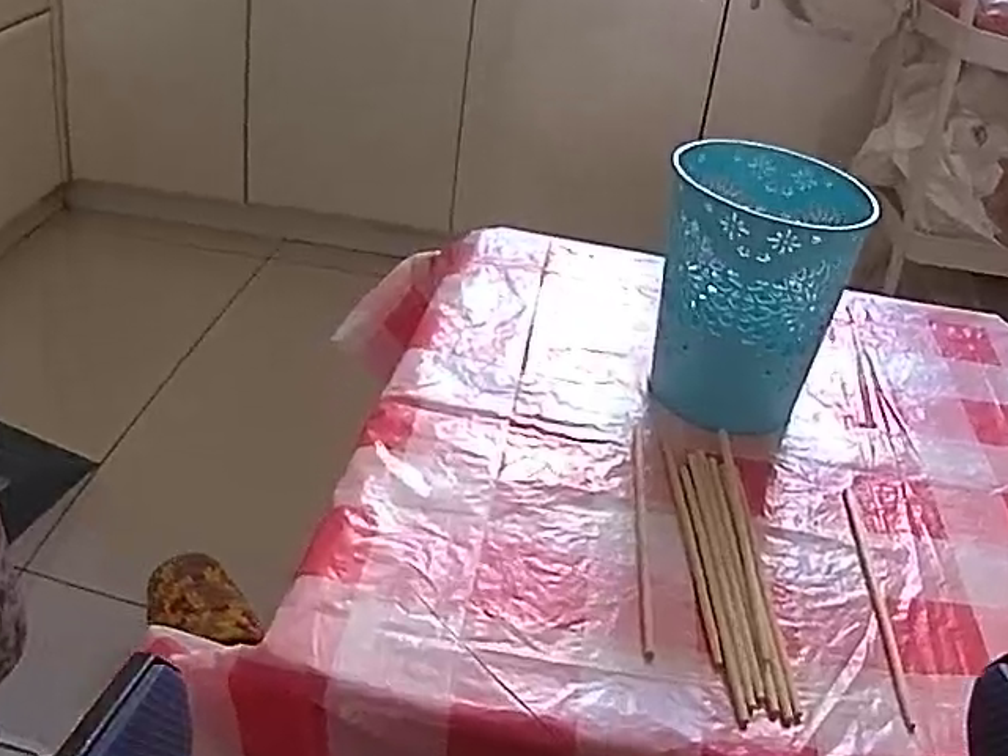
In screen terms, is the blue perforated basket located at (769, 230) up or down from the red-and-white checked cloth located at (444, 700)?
Up
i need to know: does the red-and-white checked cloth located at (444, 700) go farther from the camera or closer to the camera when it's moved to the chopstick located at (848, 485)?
Farther
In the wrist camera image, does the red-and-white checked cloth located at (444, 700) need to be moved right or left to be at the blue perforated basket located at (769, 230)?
Right
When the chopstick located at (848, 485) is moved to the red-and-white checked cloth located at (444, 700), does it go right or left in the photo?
Left
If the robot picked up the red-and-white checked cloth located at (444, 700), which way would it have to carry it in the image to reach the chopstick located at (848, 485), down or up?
Up
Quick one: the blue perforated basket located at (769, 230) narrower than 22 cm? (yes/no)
Yes
